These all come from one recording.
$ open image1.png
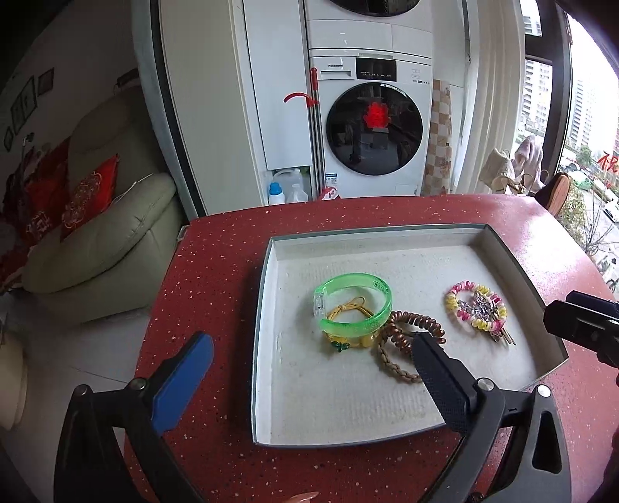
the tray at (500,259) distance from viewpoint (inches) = 9.3
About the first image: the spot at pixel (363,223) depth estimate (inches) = 13.3
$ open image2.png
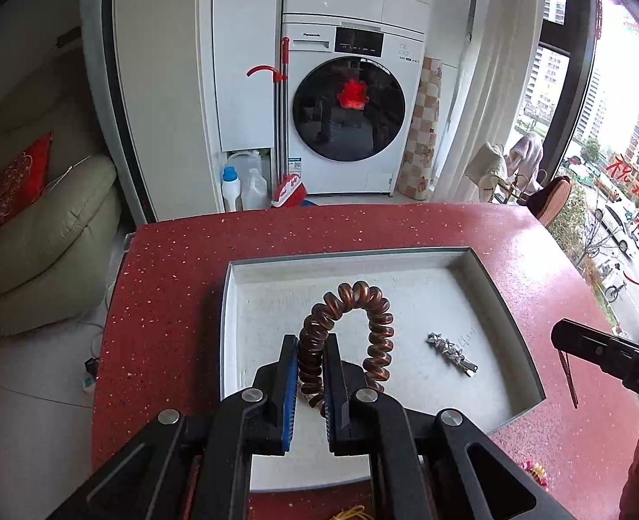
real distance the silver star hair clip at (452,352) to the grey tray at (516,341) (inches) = 3.2
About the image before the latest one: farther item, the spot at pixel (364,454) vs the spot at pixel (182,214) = spot at pixel (182,214)
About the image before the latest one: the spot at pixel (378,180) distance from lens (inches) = 47.2
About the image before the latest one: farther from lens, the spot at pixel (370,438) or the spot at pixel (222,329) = spot at pixel (222,329)
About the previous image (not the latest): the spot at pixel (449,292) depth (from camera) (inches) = 8.8
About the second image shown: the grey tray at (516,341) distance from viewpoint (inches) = 9.0
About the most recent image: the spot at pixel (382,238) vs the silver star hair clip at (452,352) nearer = silver star hair clip at (452,352)
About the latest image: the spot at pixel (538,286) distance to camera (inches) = 12.7
